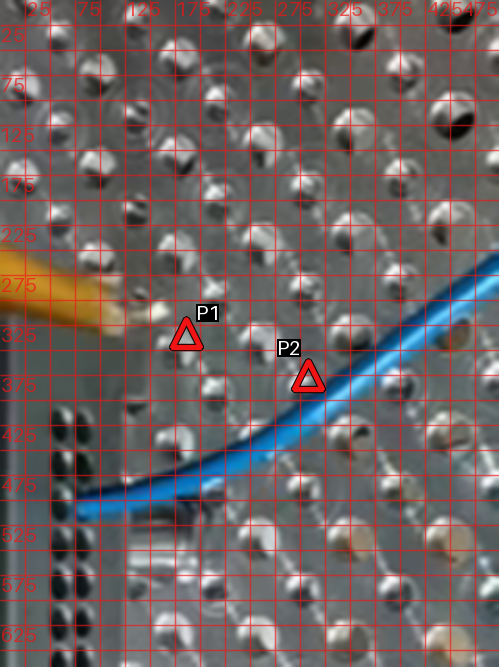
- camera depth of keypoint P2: 0.255 meters
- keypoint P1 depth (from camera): 0.269 meters
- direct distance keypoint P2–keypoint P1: 0.030 meters
